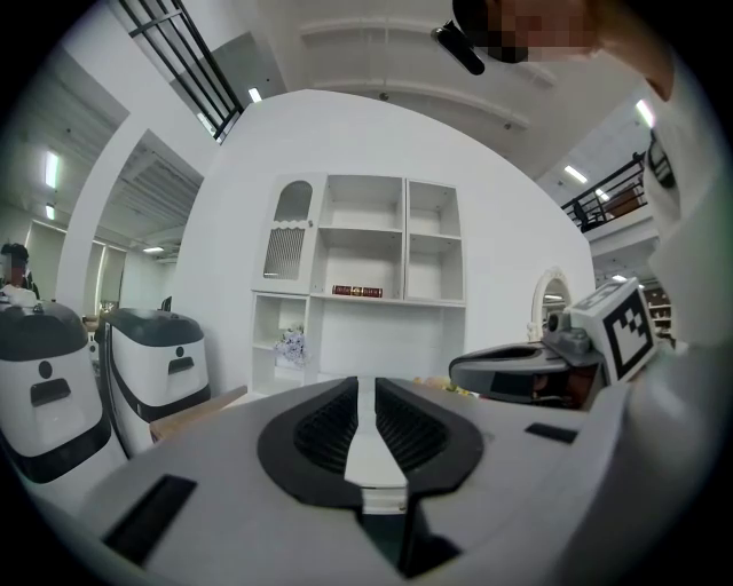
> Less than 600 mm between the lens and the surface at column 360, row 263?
No.
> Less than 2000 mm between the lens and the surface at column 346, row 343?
Yes.
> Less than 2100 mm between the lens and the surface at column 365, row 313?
Yes.
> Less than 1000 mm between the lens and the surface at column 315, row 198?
Yes.
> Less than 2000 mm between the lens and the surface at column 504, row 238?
Yes.
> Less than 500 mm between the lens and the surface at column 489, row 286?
No.
